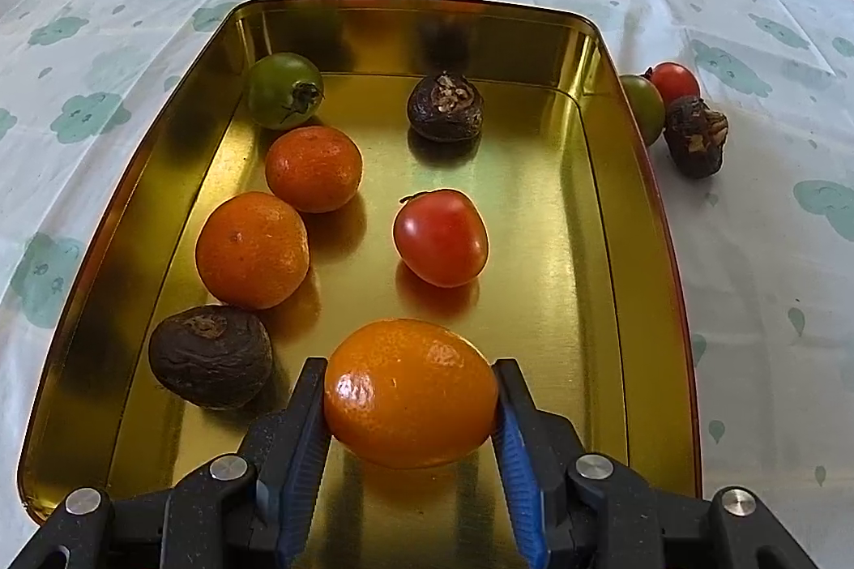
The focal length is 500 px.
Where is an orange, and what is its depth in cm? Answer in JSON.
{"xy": [408, 391], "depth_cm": 9.7}
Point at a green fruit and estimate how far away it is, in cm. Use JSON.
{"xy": [287, 87], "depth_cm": 20.6}
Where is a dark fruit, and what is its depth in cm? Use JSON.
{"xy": [211, 354], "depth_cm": 13.5}
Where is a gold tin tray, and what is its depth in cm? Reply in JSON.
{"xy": [575, 296], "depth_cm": 18.3}
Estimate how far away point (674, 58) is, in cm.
27.9
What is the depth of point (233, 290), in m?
0.157
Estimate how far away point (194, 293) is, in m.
0.180
